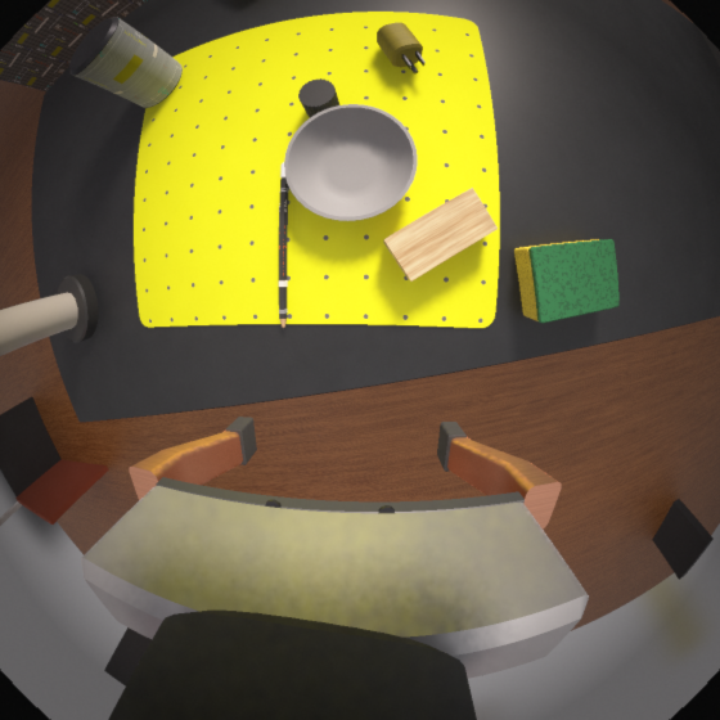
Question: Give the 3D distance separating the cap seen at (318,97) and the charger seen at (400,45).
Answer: 0.086 meters

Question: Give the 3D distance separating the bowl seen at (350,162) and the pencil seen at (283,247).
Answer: 0.091 meters

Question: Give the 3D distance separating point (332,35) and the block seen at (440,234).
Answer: 0.242 meters

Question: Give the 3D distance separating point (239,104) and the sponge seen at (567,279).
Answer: 0.334 meters

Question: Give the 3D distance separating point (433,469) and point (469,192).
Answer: 1.066 meters

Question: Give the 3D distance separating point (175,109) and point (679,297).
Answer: 0.626 meters

